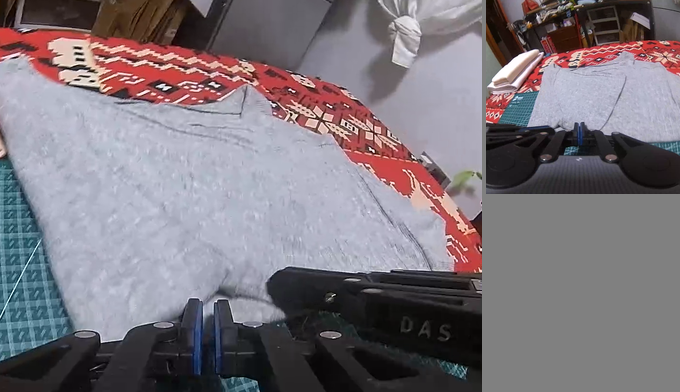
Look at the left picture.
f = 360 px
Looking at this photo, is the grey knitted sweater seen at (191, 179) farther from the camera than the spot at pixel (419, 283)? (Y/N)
Y

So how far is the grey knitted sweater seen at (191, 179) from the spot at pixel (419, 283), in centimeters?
15.5

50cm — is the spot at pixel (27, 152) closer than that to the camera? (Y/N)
Y

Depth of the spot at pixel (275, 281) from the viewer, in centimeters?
19.3

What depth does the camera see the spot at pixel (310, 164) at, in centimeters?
33.4

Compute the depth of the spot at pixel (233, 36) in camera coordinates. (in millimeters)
1566

